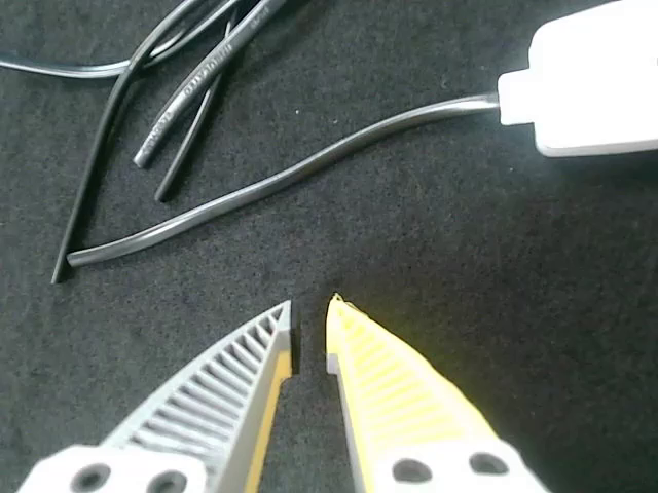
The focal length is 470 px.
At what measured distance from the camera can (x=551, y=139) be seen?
0.105 meters

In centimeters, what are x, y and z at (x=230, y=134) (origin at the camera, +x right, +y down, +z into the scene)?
(-2.6, -3.1, 13.8)

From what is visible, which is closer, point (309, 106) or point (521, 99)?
point (521, 99)

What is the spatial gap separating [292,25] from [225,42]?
0.79 inches

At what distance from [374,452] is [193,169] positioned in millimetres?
97

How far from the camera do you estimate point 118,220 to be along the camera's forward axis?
147mm

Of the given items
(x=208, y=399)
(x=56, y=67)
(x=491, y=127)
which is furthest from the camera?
(x=56, y=67)

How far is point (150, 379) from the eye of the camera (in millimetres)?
145

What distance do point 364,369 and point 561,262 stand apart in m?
0.060

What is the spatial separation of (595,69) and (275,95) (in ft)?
0.262

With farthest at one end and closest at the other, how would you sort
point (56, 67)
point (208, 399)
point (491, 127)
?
1. point (56, 67)
2. point (491, 127)
3. point (208, 399)

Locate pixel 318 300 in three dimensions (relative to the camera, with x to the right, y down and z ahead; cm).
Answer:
(0.0, 1.7, 13.3)

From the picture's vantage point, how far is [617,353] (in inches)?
4.57

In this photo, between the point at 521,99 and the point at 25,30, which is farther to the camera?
the point at 25,30

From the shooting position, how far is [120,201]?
147 millimetres

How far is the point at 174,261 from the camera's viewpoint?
143 millimetres

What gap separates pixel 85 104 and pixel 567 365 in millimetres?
159

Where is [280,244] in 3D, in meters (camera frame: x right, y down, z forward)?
(-0.011, 0.001, 0.135)

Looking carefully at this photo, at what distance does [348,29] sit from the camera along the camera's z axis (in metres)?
0.130

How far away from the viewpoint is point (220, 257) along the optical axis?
13.9 cm

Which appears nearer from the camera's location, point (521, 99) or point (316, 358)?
point (521, 99)

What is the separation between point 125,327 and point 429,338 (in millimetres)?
92

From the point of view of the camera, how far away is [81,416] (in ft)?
0.494
